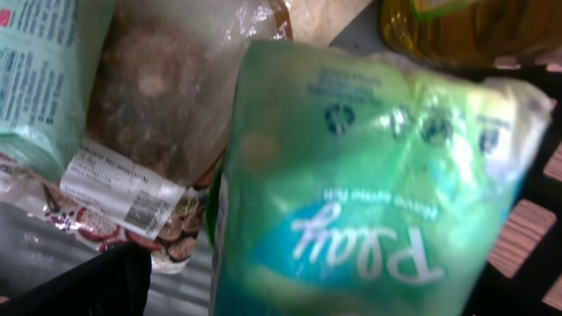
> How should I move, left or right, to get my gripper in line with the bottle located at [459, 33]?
Right
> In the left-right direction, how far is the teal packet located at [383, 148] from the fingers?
Right by 0.7 in
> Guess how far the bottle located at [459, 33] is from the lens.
3.8 in
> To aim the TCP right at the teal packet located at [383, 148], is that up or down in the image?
Up
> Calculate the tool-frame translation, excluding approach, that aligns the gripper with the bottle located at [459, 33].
Right by 2.4 in, up by 2.7 in
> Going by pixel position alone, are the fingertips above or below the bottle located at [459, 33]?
Below
